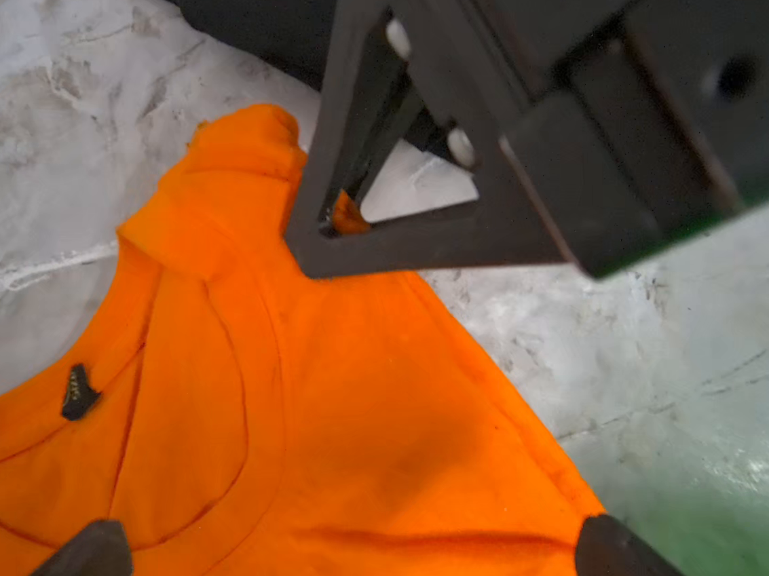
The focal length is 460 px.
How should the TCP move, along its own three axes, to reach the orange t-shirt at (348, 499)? left: 0.003 m, down: 0.050 m, forward: 0.049 m
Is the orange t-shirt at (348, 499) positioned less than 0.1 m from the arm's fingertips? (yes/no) yes
